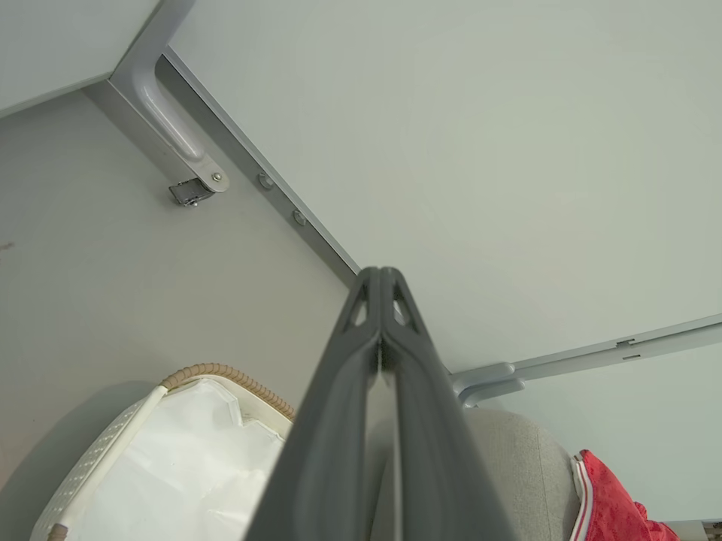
The offset in depth of the spot at 304,352 relative to the spot at 58,22 is 38.6 cm.
The offset in depth of the spot at 285,235 relative to the spot at 266,126 is 13.7 cm.
The camera's distance to the spot at 343,34 comes out to 50.1 cm.
The spot at 400,36 appears at a camera distance of 48.5 cm.
Straight-line distance, the spot at 343,34 to the spot at 266,126: 20.2 cm.
From the lens, the spot at 124,216 is about 51.4 cm away.
Going straight from the spot at 285,235 to the spot at 58,22 covers 48.9 cm.
